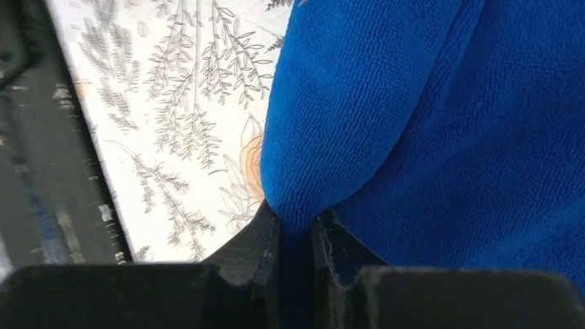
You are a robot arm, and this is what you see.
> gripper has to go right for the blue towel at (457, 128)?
Yes
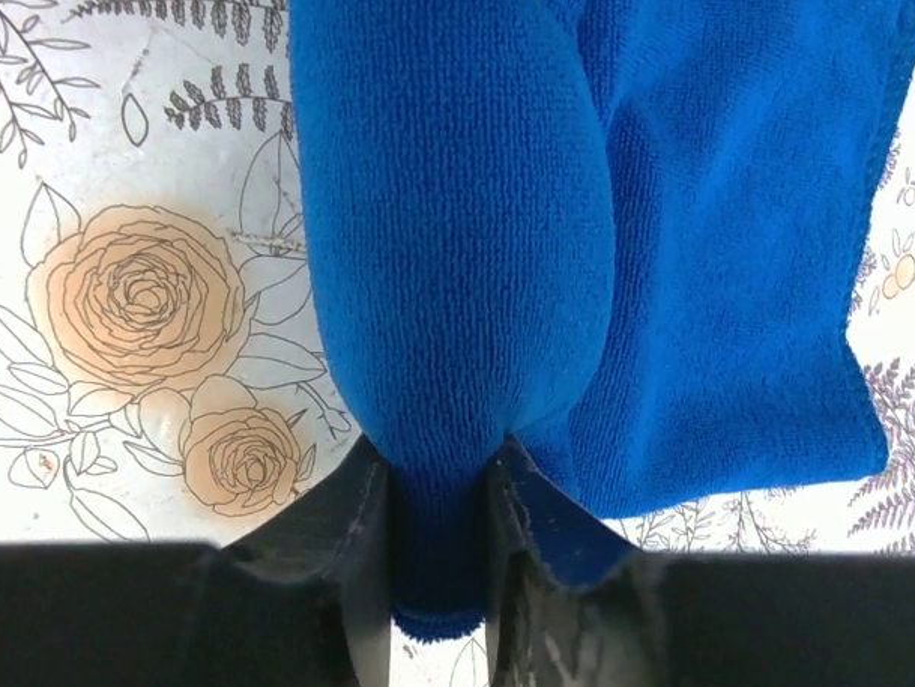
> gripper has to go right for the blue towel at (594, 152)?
Yes
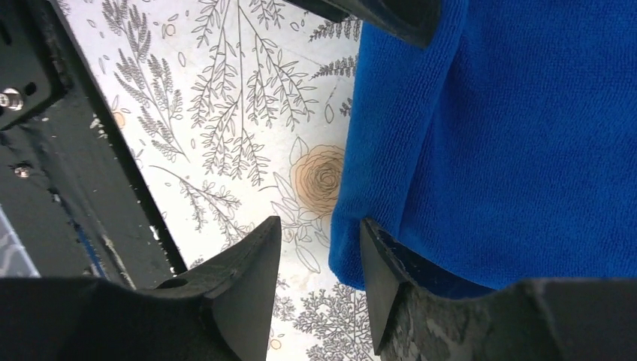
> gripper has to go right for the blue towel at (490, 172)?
Yes
